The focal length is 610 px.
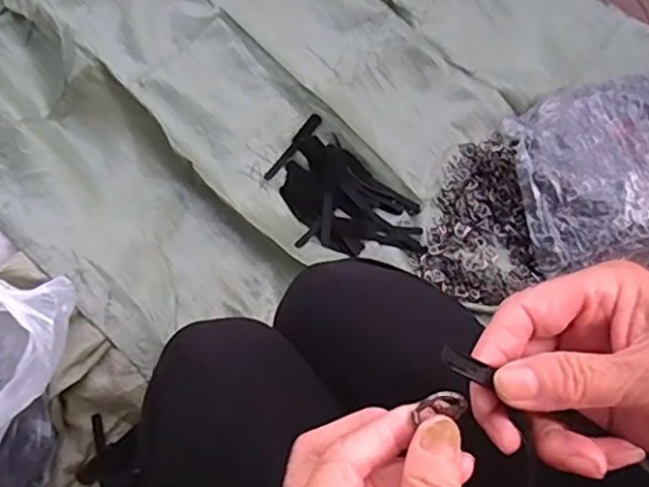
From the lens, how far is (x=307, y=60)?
89.4cm

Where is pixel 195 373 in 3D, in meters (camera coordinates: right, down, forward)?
(-0.085, 0.086, 0.403)

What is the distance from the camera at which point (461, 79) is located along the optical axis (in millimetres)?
886

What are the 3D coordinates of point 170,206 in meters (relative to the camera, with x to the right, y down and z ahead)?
(-0.201, -0.047, 0.809)

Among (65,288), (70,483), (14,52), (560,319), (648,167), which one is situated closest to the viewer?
(560,319)

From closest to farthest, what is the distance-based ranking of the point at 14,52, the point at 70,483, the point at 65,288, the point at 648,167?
the point at 65,288 < the point at 70,483 < the point at 648,167 < the point at 14,52

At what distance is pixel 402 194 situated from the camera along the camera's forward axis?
0.83 metres

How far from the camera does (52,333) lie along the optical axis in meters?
0.50

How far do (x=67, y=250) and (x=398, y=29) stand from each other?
553 mm

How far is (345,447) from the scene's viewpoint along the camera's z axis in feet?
0.75

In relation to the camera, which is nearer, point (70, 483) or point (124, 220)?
point (70, 483)

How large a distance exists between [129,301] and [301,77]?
0.40 metres

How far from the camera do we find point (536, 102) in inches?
33.98

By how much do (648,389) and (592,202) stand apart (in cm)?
60.0

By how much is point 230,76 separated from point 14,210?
13.59 inches

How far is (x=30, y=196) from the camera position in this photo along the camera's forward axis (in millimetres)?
779

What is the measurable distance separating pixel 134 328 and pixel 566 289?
0.57 metres

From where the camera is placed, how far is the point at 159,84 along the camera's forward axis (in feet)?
2.95

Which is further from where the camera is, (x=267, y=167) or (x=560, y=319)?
(x=267, y=167)

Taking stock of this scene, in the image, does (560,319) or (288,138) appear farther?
(288,138)

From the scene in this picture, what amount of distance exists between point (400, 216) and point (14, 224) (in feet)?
1.59

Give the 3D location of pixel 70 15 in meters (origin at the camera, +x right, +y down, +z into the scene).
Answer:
(-0.376, -0.336, 0.937)

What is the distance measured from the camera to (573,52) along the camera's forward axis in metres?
0.91
